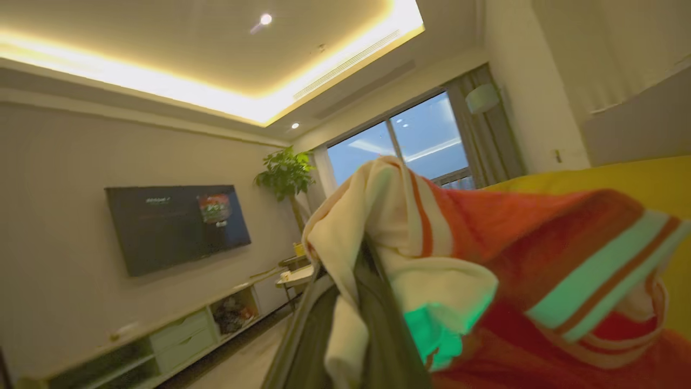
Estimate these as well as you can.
point-to-point distance the point at [458, 42]–the point at [60, 313] (meters) = 3.84
the point at [202, 225] distance from viewpoint (meters) = 2.33
distance the point at [211, 369] to the point at [106, 124] (meters) = 2.09
camera range to the point at [406, 14] (meters) = 2.33
which farther the point at [211, 369] vs the point at [60, 313] = point at [211, 369]
the point at [202, 225] / the point at [406, 14] distance (meters) = 2.57
the point at [458, 42] camera depth (meters) = 2.76
distance camera to the point at [106, 124] (meters) = 2.03
